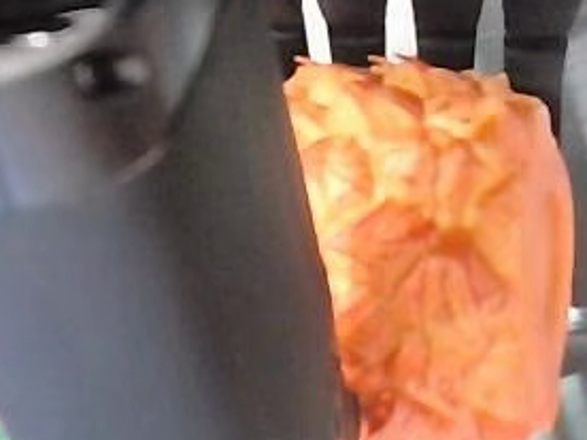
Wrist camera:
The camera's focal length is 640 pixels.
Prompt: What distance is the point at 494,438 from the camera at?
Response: 4.1in

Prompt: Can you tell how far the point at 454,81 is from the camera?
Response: 4.4in

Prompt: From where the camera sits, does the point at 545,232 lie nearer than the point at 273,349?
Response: no

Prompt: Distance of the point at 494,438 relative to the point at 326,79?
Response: 2.6in

